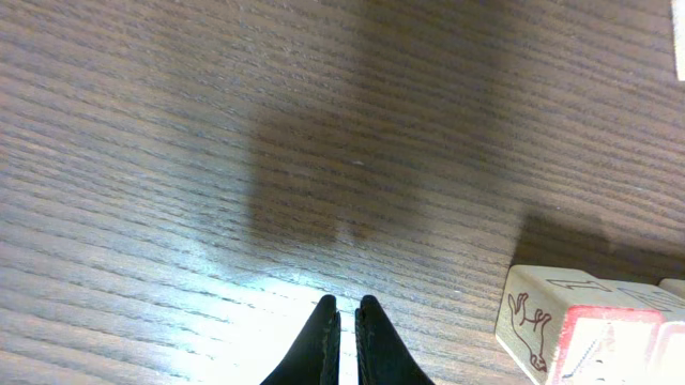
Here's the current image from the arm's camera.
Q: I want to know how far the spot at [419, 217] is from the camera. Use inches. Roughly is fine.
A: I'd say 5 in.
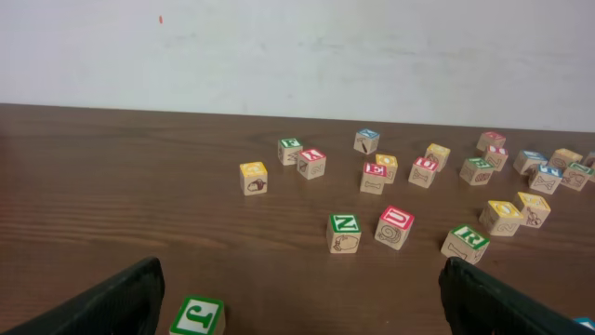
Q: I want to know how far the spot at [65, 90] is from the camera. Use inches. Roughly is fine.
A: I'd say 22 in.
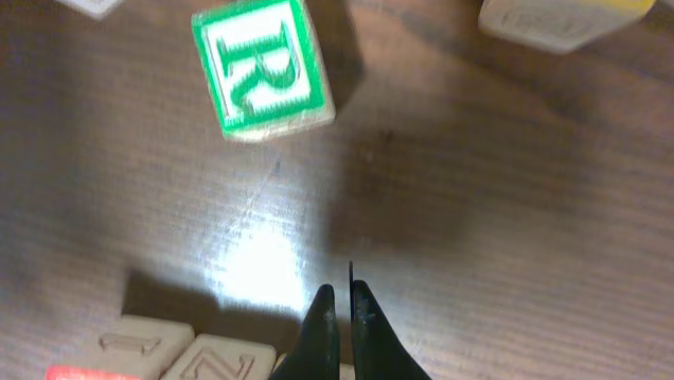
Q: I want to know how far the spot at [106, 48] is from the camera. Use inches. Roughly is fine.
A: I'd say 5 in.
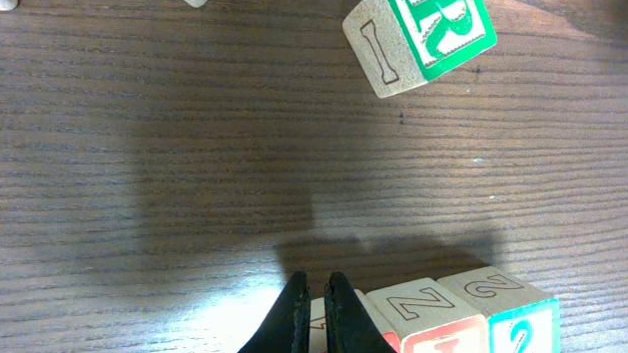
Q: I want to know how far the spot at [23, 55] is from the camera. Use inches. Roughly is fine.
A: I'd say 4 in.
